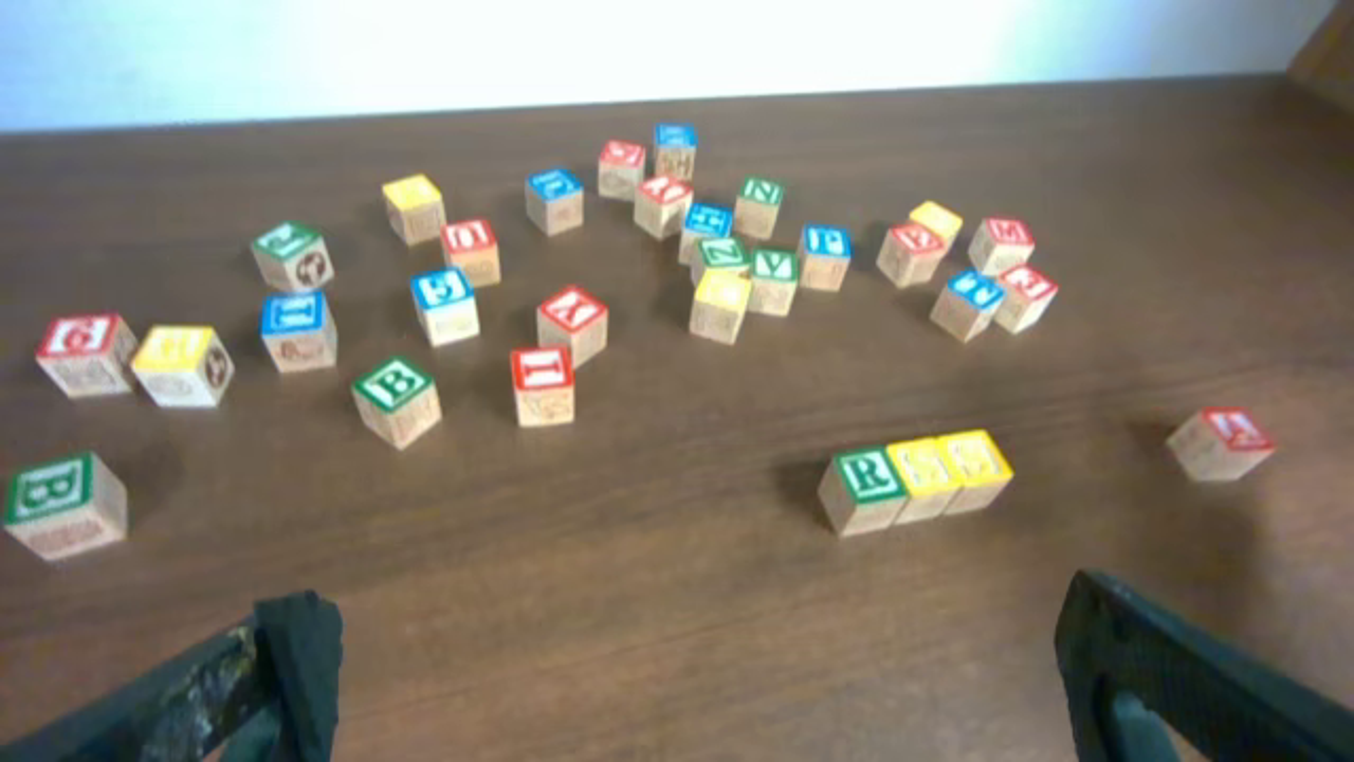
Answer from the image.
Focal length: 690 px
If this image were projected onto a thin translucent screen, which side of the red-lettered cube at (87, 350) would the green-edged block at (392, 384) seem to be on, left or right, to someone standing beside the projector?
Right.
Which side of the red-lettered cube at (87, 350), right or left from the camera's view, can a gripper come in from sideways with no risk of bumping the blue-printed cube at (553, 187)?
Left.
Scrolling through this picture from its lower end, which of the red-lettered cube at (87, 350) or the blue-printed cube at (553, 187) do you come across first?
The red-lettered cube.
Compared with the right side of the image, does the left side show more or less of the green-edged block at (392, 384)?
More.
